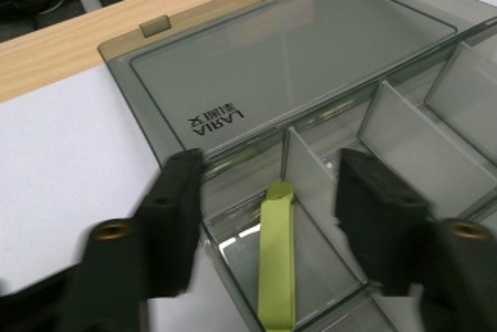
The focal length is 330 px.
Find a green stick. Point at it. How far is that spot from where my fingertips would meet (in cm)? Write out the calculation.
Where the fingertips would meet: at (276, 198), depth ≈ 11.4 cm
Green stick: at (276, 260), depth ≈ 13.4 cm
Ahead = object depth − fingertip depth = 13.4 − 11.4 = 2.0 cm
Right of the fingertips ≈ 0.2 cm
Down from the fingertips ≈ 2.7 cm
Distance = √(ahead² + right² + down²) = √(2.0² + 0.2² + 2.7²) = 3.4 cm
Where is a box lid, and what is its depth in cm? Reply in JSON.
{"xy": [291, 61], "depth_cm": 20.2}
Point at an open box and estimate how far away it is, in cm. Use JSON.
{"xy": [415, 138], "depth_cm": 13.9}
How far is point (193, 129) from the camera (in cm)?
17.2
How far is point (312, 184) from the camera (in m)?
0.134
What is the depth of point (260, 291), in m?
0.129
